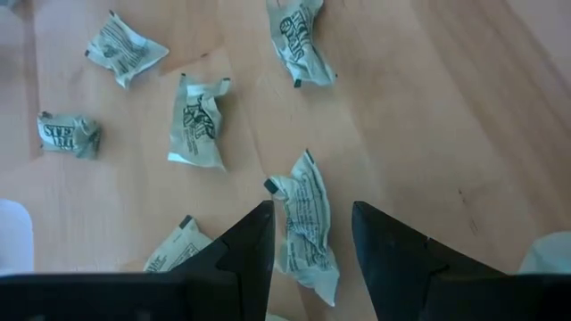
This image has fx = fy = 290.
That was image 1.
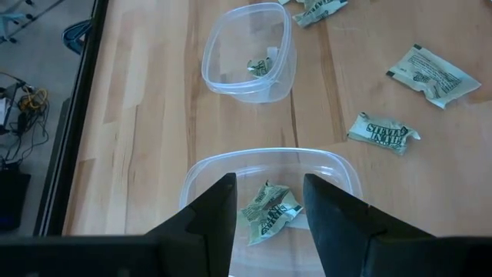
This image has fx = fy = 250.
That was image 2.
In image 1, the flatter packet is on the left.
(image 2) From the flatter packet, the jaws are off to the left as seen in the photo.
